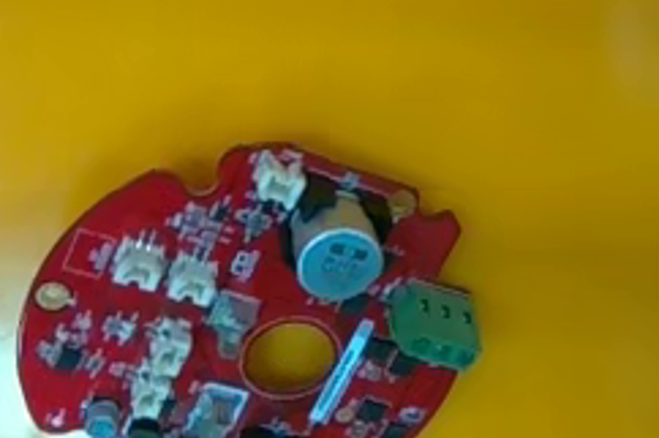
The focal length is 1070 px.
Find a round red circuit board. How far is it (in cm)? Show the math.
Pixel: (260, 365)
Edges: (21, 389), (436, 275)
Span in pixels = √((436 − 21)² + (389 − 275)²) = 430 px
Physical span ≈ 8.6 cm
Distance from the camera = focal length × physical span / span in pixels = 1070 × 8.6 / 430 = 21.4 cm
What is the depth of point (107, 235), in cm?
20.2
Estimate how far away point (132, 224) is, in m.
0.202
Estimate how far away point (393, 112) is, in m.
0.213
